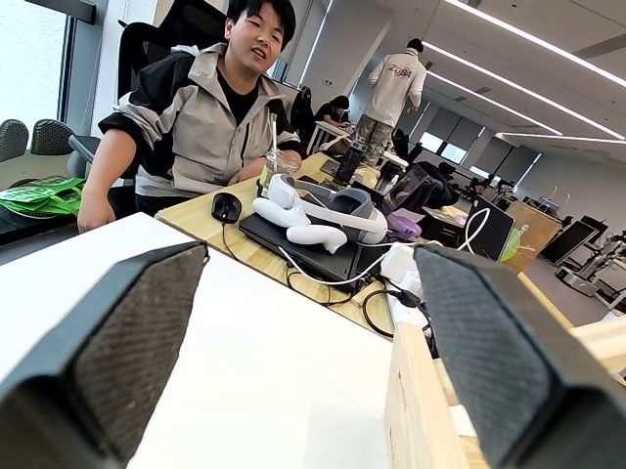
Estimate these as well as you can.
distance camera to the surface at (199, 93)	85.4 cm
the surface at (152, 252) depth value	7.5 cm
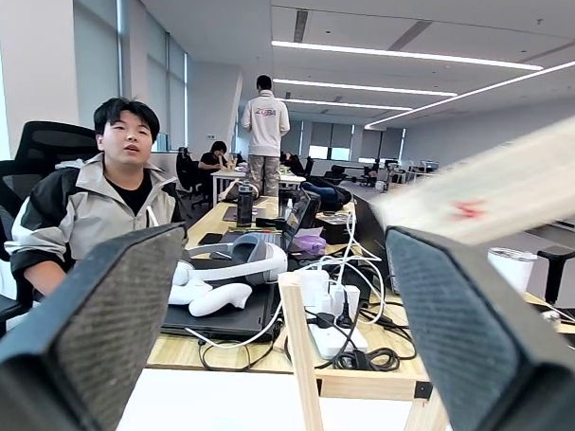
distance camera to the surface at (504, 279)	5.9 cm
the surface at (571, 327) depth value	66.2 cm
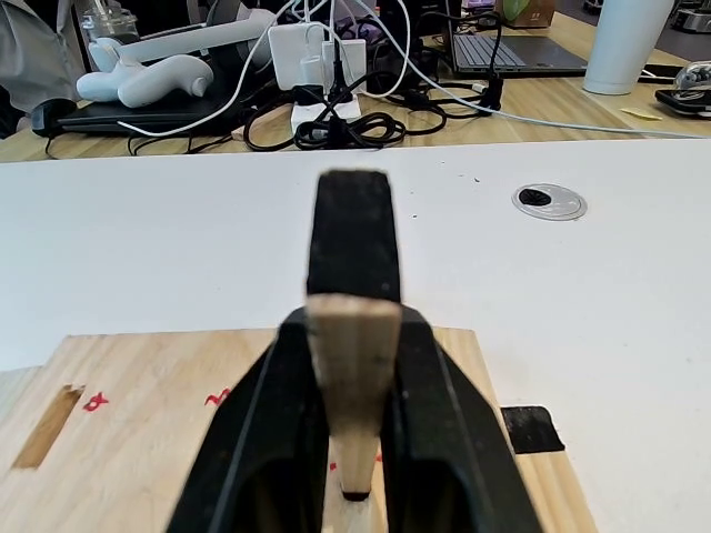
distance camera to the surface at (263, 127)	47.2 cm
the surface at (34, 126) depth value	49.4 cm
